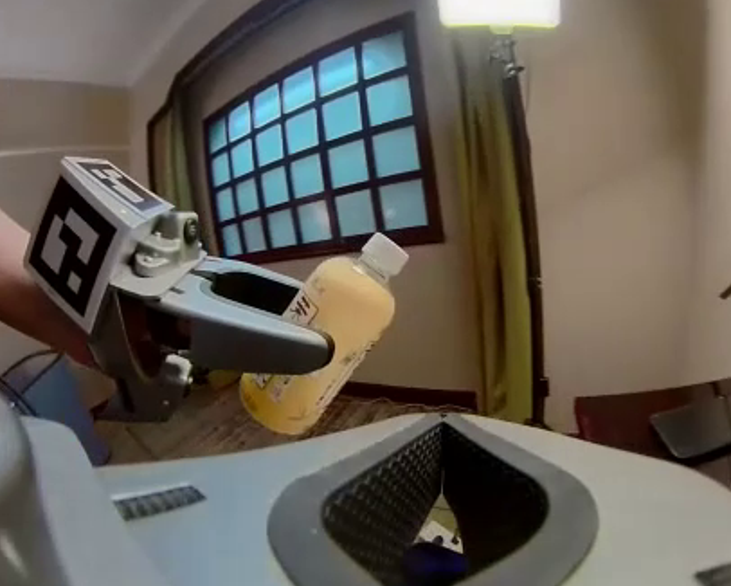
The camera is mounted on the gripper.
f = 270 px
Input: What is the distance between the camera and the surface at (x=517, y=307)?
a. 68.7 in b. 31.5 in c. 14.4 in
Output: b
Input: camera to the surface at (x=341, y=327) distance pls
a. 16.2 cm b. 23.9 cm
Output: a
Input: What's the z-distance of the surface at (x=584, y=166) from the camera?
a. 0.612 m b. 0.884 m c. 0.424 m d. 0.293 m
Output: a
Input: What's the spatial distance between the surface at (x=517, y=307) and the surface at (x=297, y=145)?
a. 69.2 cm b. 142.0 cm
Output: b
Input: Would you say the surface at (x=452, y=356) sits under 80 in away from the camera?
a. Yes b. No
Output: a
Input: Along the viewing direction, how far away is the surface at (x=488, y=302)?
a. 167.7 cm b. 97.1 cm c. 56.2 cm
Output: b
